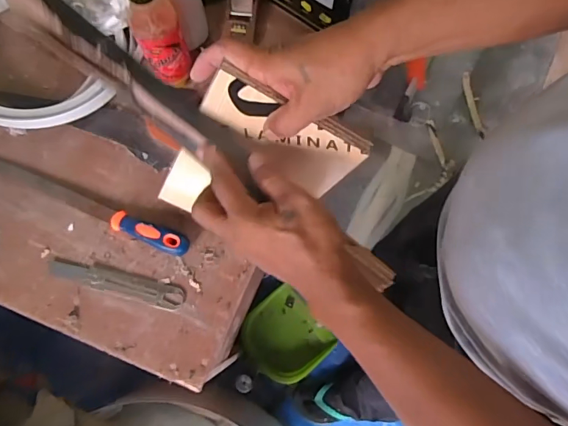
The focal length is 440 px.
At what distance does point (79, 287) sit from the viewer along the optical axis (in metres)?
0.555

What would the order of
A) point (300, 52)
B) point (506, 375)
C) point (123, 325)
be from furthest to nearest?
point (123, 325) > point (506, 375) > point (300, 52)

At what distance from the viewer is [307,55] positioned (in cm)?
32.9

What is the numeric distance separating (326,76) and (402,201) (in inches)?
45.28

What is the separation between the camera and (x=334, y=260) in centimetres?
34.7

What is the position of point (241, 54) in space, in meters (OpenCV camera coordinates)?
(-0.033, -0.126, 0.349)

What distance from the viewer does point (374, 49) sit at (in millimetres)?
323

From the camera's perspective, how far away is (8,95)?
616 mm

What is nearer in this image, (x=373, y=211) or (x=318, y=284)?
(x=318, y=284)

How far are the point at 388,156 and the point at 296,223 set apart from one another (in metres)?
1.139

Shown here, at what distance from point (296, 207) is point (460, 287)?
150mm

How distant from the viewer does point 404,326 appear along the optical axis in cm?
34.6

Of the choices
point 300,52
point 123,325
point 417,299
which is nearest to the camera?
point 300,52

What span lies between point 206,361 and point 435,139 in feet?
3.829

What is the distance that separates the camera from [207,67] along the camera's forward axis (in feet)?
1.225

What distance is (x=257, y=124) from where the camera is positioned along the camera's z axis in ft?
1.279

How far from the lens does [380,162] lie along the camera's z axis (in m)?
1.416

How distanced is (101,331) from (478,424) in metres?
0.433

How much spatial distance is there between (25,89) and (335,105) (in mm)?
505

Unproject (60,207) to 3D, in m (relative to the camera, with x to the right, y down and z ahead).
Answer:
(-0.289, -0.008, 0.572)

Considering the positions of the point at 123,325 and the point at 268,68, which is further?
the point at 123,325

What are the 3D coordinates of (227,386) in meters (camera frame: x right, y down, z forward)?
(-0.149, 0.462, 1.174)

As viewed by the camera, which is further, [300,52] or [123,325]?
[123,325]
